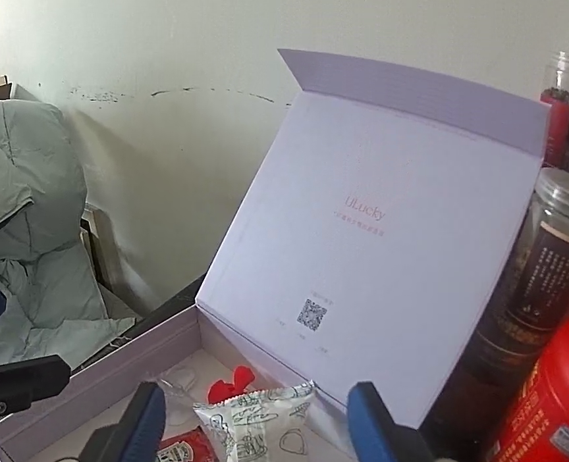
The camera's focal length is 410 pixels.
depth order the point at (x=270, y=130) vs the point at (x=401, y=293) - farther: point at (x=270, y=130)
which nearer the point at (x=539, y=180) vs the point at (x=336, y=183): point at (x=539, y=180)
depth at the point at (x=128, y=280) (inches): 35.1
